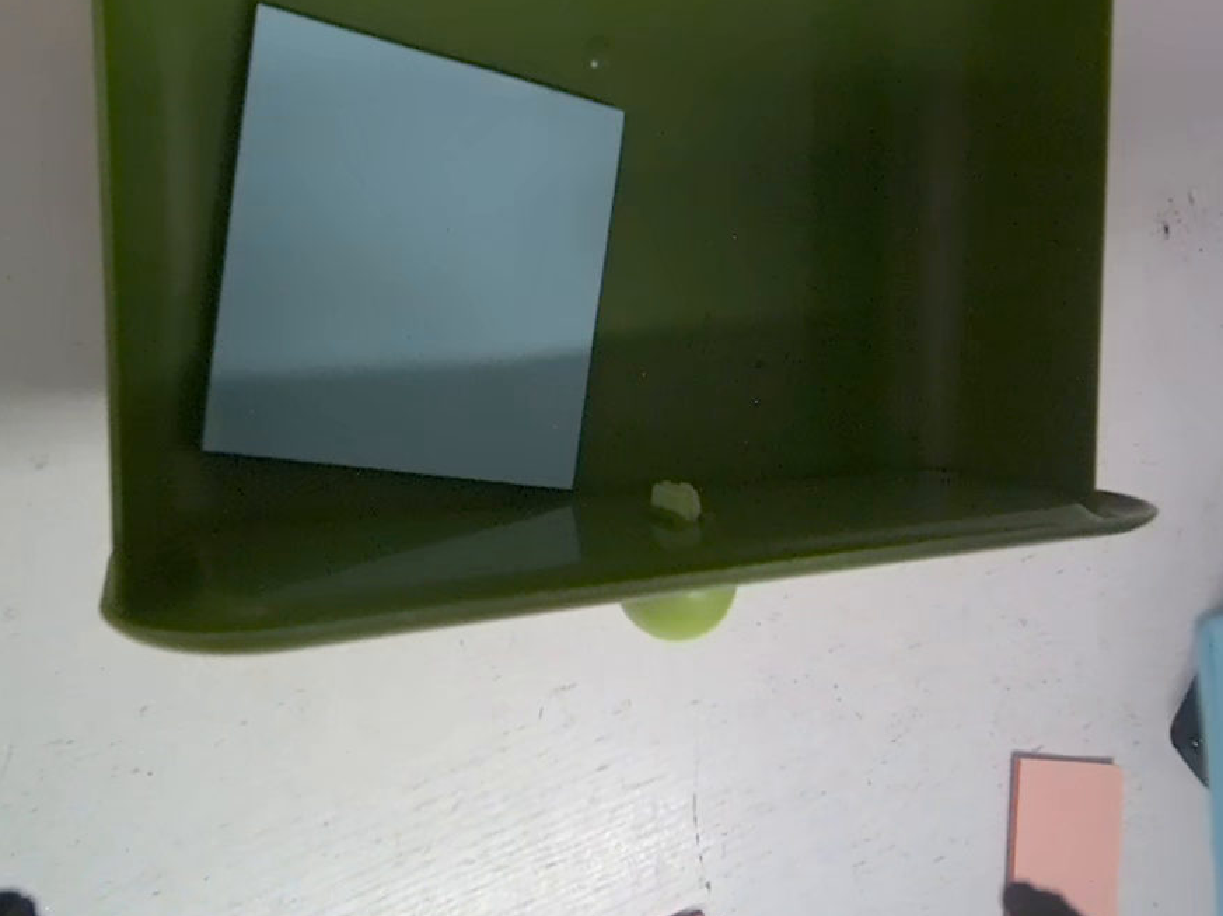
Is the breadth of the light blue sticky note at column 413, row 254 smaller than 4 cm?
no
Give me the range from the camera to the light blue sticky note at column 413, row 254.
18.4 cm
